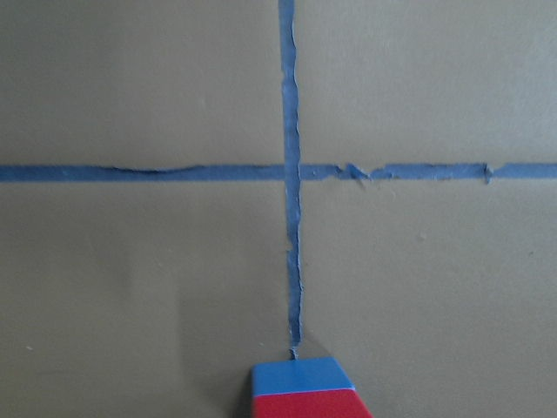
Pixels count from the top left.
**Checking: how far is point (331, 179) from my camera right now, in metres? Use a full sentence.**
Point (331, 179) sits 0.251 metres from the camera.

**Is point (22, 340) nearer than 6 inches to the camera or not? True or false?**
false

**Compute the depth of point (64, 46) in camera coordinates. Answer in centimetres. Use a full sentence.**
Point (64, 46) lies at roughly 24.2 centimetres from the camera.

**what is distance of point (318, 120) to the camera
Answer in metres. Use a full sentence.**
In this image, the depth of point (318, 120) is roughly 0.252 metres.

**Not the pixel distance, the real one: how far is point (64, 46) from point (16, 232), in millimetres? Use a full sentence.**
The direct distance between point (64, 46) and point (16, 232) works out to 114 millimetres.

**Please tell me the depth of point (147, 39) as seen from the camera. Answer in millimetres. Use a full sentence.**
Point (147, 39) appears at a camera distance of 246 millimetres.

